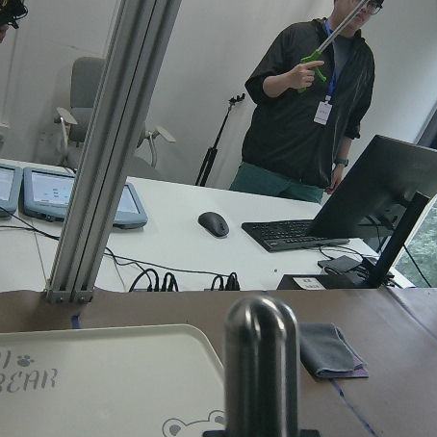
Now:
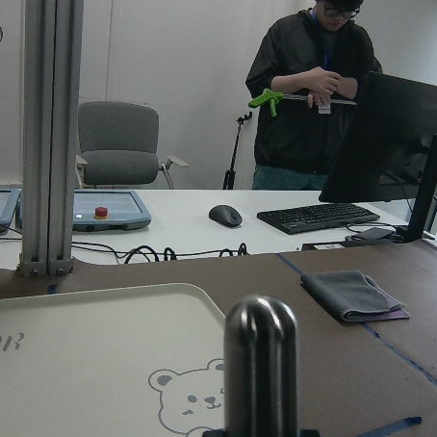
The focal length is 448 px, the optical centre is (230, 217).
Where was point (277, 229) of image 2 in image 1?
[259, 245]
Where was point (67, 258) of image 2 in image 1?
[90, 289]
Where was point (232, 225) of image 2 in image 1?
[219, 235]
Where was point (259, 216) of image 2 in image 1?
[244, 226]
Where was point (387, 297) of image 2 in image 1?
[353, 355]
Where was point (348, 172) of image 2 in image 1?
[336, 214]
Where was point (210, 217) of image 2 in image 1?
[199, 222]
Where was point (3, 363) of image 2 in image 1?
[43, 402]
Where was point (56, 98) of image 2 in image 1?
[112, 161]
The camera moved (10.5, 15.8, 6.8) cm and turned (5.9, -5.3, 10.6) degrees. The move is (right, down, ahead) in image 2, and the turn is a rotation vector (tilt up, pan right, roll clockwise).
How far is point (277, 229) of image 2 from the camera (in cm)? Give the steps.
In image 1: (259, 245)
Lens distortion: small
With the camera's turn undone = (259, 245) rotated by (-5.9, 5.3, -10.6) degrees = (310, 282)
Shift in y = 282 - 229 = 53 px
Pixels from centre = 282 - 217 = 65 px
Depth = (focal length × move down - pixels from centre × move ahead) / shift = (448 × 15.8 - 65 × 6.8) / 53 = (7078.4 - 442) / 53 = 6636.4 / 53 = 125.2 cm
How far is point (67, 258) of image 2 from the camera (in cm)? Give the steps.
In image 1: (90, 289)
Lens distortion: small
With the camera's turn undone = (90, 289) rotated by (-5.9, 5.3, -10.6) degrees = (151, 356)
Shift in y = 356 - 258 = 98 px
Pixels from centre = 356 - 217 = 139 px
Depth = (focal length × move down - pixels from centre × move ahead) / shift = (448 × 15.8 - 139 × 6.8) / 98 = (7078.4 - 945.2) / 98 = 6133.2 / 98 = 62.6 cm
